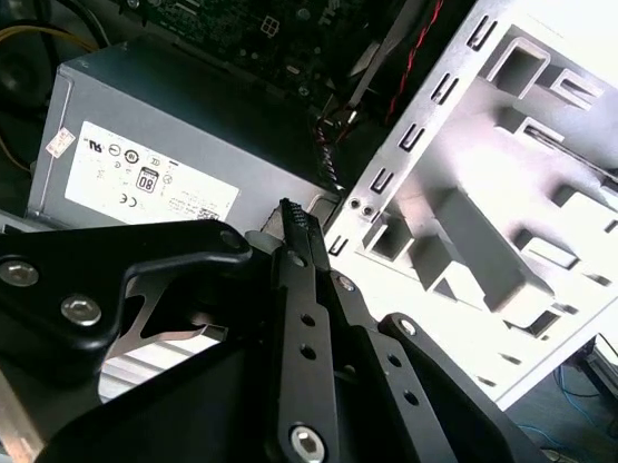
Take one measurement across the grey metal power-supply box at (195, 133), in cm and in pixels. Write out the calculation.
True size ≈ 15.1 cm
Edge pixels: (45, 130), (311, 136)
Apparent size = √((311 - 45)² + (136 - 130)²) = 266 px
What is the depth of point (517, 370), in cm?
48.7
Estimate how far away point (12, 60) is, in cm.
32.7
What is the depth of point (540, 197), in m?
0.370
